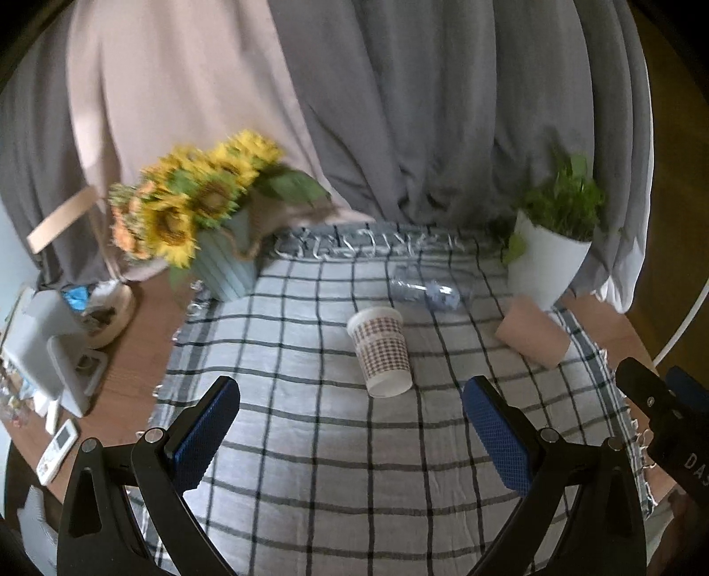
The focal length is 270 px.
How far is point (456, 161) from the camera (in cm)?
38.8
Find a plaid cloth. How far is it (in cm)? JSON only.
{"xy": [323, 476], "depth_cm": 25.0}
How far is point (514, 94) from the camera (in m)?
0.311
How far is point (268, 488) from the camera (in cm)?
23.8
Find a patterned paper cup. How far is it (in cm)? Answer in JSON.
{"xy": [375, 328], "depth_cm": 32.1}
